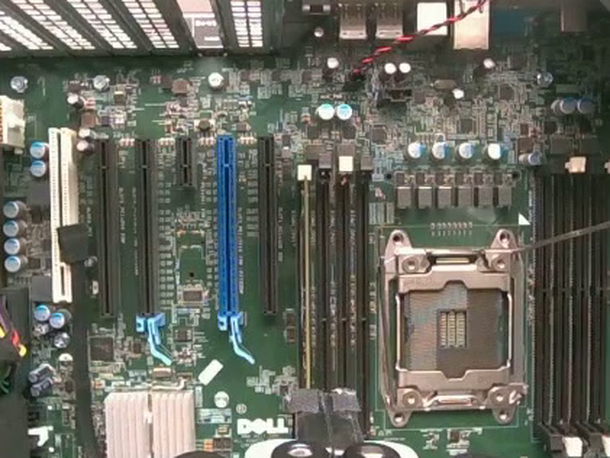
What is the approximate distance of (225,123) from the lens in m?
0.294

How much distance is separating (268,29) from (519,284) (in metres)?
0.183

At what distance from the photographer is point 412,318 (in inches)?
11.83

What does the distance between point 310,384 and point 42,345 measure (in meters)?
0.142

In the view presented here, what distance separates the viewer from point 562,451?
0.293 meters

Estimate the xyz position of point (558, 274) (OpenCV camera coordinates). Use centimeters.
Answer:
(13.3, 2.4, 30.2)

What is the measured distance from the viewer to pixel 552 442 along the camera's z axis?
11.43 inches

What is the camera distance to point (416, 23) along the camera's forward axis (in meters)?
0.271

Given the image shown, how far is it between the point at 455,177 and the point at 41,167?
0.697 feet

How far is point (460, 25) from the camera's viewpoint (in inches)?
10.60

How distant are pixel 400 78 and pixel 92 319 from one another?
0.203 m

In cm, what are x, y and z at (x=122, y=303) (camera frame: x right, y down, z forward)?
(-9.5, 3.9, 29.4)

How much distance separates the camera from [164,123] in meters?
0.292

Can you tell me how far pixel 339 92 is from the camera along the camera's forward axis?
11.69 inches

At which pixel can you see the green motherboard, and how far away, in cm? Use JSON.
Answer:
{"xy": [193, 257], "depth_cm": 29.6}
